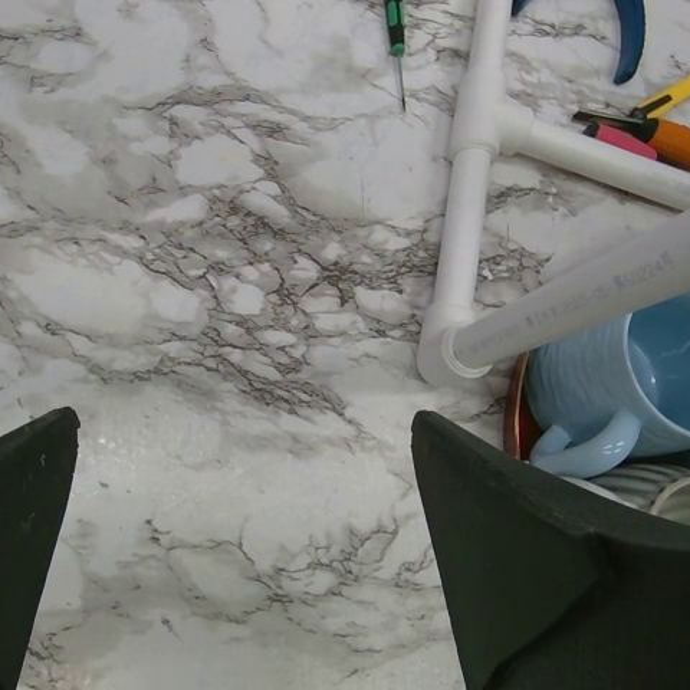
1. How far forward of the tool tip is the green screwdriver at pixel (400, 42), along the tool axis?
14.5 inches
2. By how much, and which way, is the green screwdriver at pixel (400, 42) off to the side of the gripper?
right by 4.2 inches
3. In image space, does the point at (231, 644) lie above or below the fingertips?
below
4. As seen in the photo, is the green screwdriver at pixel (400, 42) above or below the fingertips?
above
